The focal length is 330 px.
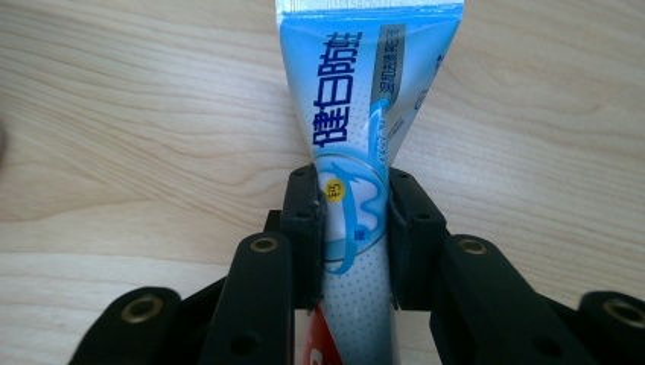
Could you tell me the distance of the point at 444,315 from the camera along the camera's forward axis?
0.07 m

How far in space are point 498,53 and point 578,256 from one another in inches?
3.64

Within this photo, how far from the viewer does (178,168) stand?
0.445 ft

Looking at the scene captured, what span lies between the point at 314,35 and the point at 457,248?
6.0 cm

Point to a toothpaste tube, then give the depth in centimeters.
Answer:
(365, 152), 8.4 centimeters

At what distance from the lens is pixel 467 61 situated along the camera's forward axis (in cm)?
14.7

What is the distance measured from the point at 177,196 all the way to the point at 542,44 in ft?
0.57

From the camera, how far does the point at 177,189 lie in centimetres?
13.4

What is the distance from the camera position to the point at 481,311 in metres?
0.05

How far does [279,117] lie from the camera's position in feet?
0.46

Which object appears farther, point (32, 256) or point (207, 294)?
point (32, 256)

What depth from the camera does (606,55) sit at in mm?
149

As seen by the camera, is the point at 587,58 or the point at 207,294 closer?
the point at 207,294

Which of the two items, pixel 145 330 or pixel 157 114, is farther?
pixel 157 114

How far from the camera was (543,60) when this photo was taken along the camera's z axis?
0.485 ft

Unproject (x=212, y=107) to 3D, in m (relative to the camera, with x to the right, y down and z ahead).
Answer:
(-0.047, -0.032, 0.140)

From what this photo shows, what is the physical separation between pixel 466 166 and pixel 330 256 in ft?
0.28

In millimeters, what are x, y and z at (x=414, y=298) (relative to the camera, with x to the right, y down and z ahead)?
(22, 28, 79)
